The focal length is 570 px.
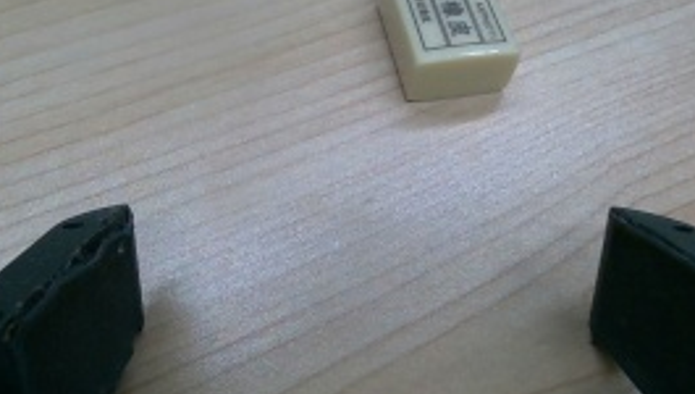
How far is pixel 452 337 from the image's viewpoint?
102mm

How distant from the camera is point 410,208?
4.50 inches

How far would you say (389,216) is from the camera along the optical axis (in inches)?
4.46

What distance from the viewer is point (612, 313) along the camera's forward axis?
0.287 ft

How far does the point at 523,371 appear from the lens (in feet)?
0.328

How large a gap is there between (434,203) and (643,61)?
6.5 centimetres

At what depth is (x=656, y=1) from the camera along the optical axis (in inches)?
5.80

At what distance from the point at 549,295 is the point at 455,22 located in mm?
59

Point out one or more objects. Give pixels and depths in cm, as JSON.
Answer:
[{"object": "eraser", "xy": [444, 24], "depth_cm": 12.2}]

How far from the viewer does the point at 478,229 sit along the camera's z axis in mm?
113

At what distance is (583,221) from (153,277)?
3.30 inches

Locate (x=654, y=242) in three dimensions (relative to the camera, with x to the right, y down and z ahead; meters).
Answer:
(0.041, 0.006, 0.079)

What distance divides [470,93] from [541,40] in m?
0.026

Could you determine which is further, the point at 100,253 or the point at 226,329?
the point at 226,329

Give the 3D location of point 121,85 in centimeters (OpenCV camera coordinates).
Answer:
(-5.1, -2.5, 12.5)

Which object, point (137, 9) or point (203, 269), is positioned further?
point (137, 9)

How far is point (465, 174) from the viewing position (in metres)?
0.119
